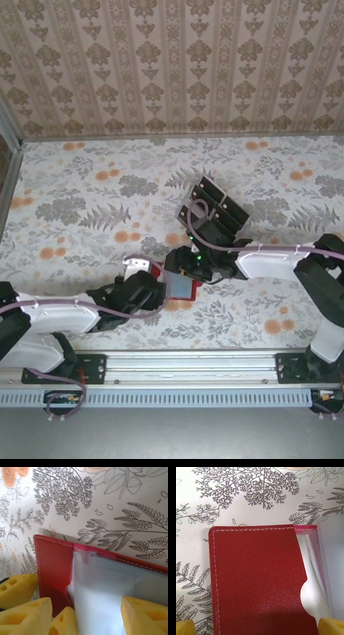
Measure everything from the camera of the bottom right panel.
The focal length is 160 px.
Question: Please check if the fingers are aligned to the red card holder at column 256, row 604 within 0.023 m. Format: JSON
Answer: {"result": true}

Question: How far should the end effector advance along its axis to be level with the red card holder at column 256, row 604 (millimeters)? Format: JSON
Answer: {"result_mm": 6}

